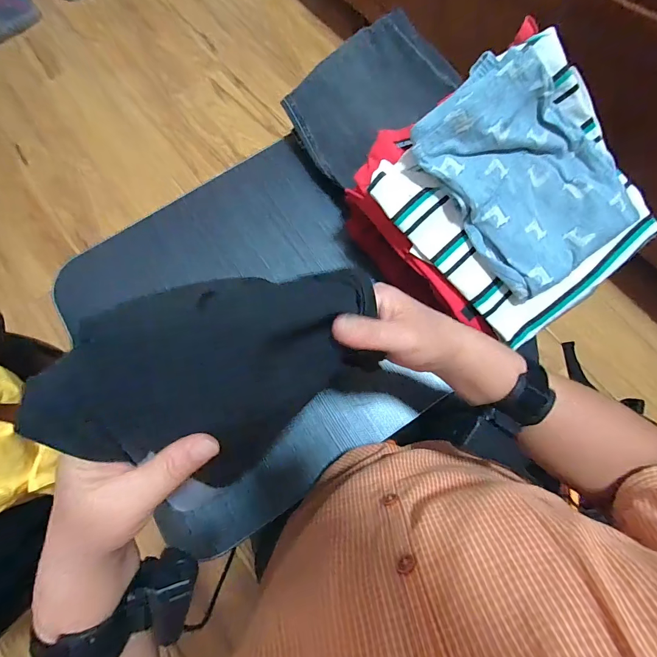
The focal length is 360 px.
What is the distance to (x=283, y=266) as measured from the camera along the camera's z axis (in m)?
0.54

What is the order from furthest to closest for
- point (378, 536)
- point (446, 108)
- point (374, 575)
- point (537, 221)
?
point (537, 221) → point (446, 108) → point (378, 536) → point (374, 575)

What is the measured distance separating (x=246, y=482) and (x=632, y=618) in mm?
385

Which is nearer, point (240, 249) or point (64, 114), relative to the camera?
point (240, 249)

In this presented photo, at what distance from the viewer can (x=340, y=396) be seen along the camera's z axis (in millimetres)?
493

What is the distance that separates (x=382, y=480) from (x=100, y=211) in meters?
1.00

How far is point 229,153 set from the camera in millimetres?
980

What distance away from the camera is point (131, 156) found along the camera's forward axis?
966 mm

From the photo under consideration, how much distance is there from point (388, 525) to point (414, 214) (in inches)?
11.86

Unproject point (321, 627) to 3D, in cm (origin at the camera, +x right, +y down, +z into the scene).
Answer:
(-0.4, 17.8, 22.0)

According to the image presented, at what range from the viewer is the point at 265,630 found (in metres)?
0.24

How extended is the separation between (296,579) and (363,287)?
213 millimetres

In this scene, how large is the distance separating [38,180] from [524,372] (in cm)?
123.0

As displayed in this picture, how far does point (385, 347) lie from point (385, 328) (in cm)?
1.5

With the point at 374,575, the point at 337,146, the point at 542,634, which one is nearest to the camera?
the point at 542,634

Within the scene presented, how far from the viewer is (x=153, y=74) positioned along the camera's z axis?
1.01m

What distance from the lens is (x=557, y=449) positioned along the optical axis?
33.1 centimetres

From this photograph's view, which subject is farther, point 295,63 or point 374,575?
point 295,63

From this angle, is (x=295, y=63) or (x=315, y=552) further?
(x=295, y=63)

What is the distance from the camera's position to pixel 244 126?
3.249ft

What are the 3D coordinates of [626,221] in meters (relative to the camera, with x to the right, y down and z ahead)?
(0.313, -0.112, 0.379)

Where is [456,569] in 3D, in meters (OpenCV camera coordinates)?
(0.076, 0.142, 0.217)

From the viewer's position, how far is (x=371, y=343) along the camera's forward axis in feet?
0.87
